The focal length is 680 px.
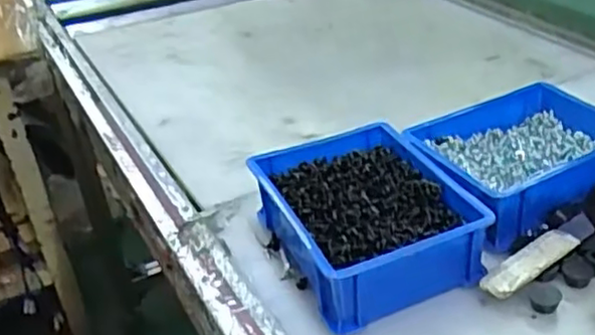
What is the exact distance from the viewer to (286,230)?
621mm

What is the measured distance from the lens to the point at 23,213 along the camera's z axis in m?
1.304

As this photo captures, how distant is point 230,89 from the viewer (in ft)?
2.932

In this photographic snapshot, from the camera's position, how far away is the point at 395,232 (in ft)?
1.750

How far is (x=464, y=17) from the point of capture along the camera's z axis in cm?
104.4

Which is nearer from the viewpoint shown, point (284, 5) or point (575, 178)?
point (575, 178)

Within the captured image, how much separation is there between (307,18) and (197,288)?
638 millimetres

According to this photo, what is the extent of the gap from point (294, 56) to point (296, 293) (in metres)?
0.512

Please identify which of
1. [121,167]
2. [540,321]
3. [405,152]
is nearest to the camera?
[540,321]

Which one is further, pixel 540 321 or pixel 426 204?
pixel 426 204

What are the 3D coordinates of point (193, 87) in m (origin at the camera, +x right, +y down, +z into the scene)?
(-0.131, -0.104, 0.894)

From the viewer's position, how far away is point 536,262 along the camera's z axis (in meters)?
0.526

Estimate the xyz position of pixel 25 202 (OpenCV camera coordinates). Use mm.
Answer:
(-478, 61, 1286)

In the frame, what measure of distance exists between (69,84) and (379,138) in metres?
0.507

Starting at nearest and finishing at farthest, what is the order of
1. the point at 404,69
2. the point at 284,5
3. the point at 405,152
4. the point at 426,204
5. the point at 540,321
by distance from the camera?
the point at 540,321 → the point at 426,204 → the point at 405,152 → the point at 404,69 → the point at 284,5

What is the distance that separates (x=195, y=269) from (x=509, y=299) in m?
0.269

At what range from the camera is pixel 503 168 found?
2.066 ft

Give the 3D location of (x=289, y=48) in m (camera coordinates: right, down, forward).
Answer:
(-0.010, -0.180, 1.028)

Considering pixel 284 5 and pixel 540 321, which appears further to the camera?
pixel 284 5

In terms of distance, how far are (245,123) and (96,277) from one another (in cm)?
119.4

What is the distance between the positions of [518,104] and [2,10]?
3.002 feet

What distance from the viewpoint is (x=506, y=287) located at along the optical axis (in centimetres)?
51.0

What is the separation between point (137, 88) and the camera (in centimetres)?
92.4
